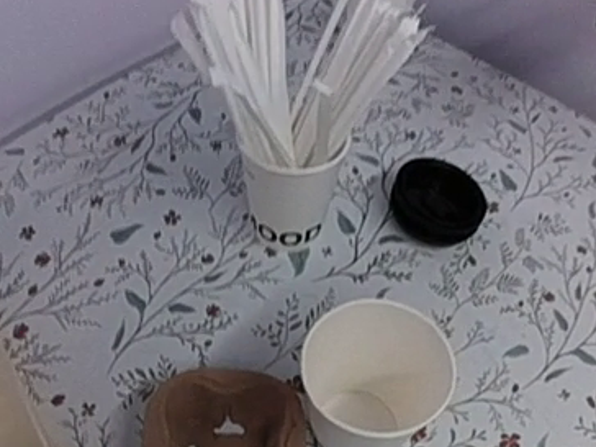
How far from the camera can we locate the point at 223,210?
1.709 ft

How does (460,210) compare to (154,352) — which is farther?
(460,210)

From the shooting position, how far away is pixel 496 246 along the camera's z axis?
50.9cm

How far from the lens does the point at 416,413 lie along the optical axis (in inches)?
13.13

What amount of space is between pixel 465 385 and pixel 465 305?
0.078m

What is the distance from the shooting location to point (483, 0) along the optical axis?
0.744m

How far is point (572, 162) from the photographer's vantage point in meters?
0.606

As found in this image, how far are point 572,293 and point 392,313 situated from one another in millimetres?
246

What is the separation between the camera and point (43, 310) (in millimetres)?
437

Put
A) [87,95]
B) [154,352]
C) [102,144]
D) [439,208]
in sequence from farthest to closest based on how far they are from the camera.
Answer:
1. [87,95]
2. [102,144]
3. [439,208]
4. [154,352]

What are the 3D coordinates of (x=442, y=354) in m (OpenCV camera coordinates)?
(0.084, 0.076, 0.311)

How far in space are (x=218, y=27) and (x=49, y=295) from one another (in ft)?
0.867

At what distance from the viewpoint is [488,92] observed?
686 mm

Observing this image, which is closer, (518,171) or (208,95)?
(518,171)

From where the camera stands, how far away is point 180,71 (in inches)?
26.52

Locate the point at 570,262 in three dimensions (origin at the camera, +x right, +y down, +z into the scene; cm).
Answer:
(26.6, 3.7, 50.1)

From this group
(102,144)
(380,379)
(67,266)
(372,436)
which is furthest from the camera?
(102,144)

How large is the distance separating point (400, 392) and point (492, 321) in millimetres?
131

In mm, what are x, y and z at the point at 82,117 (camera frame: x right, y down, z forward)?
(-249, -123, 606)

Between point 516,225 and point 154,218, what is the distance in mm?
353

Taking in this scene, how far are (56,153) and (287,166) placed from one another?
0.285m

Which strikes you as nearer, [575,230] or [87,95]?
[575,230]

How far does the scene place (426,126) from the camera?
62.6cm
